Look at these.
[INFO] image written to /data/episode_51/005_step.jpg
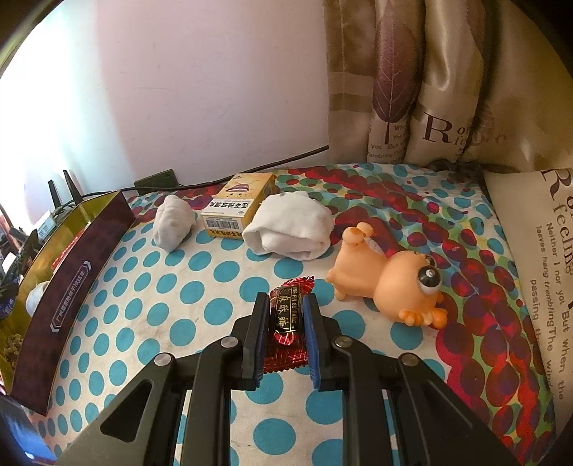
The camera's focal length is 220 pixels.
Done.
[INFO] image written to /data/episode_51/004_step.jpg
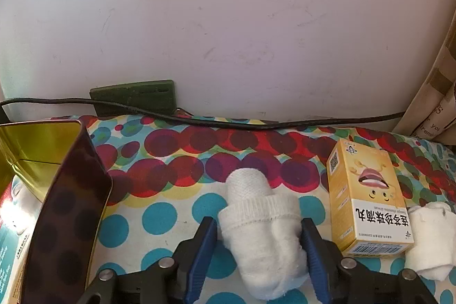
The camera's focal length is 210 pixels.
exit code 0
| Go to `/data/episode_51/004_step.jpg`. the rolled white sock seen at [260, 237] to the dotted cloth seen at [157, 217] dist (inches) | 3 |
